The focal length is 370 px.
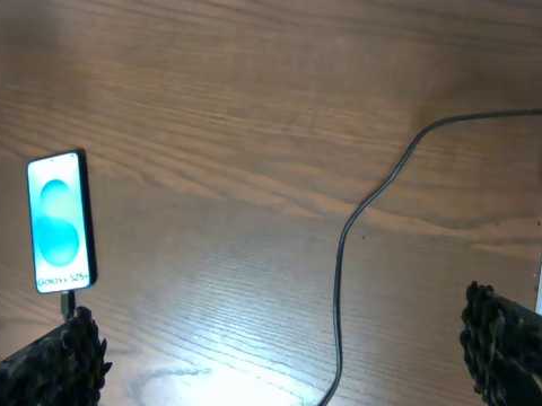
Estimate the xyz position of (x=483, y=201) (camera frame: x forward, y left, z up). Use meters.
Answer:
(0.342, -0.199, 0.002)

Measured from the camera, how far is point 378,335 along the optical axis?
13.79 inches

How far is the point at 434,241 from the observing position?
13.69 inches

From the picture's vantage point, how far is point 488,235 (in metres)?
0.339

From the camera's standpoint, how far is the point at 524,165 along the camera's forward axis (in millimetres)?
338

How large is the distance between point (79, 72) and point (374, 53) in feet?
1.121

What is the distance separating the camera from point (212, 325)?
38.1 cm

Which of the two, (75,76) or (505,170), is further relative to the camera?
(75,76)

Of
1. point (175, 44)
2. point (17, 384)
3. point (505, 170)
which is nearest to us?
point (17, 384)

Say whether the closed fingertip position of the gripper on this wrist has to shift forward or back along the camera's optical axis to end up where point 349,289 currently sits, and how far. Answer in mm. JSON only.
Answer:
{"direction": "forward", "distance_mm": 264}

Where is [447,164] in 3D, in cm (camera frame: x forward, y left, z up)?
(35.1, -16.9, 3.7)

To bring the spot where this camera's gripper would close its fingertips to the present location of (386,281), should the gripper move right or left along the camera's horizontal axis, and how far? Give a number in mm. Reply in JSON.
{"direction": "right", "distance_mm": 112}

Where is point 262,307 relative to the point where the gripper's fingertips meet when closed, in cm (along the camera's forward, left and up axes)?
(27.8, 0.8, -7.2)

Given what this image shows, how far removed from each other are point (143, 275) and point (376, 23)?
363 mm

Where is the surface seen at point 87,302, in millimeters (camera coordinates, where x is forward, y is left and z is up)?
(410, 207, -113)

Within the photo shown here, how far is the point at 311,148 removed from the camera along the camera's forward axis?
37.6 centimetres

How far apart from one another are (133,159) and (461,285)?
0.363 m

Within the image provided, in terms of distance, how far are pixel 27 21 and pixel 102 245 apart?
0.998 ft

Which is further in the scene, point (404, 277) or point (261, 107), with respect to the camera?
point (261, 107)

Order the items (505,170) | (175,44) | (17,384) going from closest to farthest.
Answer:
(17,384) → (505,170) → (175,44)

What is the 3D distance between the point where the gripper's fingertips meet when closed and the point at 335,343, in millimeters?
288

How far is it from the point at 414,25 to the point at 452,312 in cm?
28.3

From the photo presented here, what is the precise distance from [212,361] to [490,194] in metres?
0.319

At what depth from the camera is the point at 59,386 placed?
0.078m

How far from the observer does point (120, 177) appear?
415mm

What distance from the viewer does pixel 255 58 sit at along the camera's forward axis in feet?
1.296

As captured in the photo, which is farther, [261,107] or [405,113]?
[261,107]
